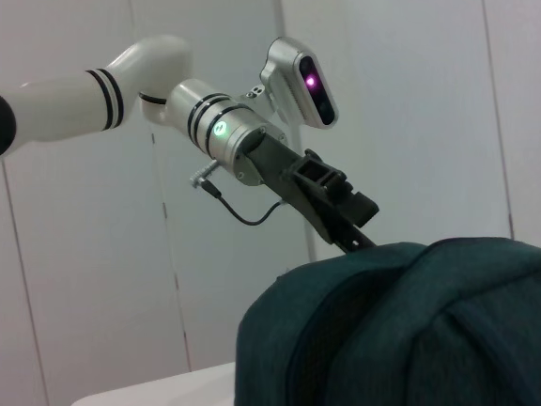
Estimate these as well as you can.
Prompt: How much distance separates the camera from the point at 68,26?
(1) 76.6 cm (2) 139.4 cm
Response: 2

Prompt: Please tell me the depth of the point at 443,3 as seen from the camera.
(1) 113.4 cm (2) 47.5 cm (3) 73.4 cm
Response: 3

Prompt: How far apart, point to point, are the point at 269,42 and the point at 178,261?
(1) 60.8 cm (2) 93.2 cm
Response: 1

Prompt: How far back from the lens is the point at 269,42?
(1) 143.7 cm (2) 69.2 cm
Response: 1

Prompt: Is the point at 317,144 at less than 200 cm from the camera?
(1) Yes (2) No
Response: 1

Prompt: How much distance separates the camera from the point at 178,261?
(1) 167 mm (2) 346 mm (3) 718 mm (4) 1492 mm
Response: 4

